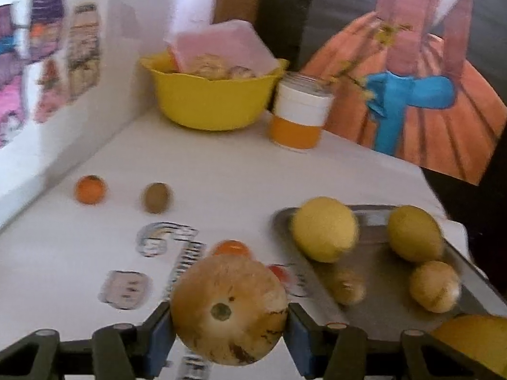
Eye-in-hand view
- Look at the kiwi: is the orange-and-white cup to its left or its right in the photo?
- Right.
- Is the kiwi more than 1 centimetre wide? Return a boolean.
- True
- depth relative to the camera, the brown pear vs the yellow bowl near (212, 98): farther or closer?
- Closer.
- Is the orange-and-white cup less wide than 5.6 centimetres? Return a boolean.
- False
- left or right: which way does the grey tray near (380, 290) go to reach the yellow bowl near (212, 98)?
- Left.
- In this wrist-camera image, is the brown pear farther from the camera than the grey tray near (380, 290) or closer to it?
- Closer.
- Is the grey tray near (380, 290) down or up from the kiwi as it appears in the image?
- Down.
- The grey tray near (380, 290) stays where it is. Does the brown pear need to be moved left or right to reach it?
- Right.
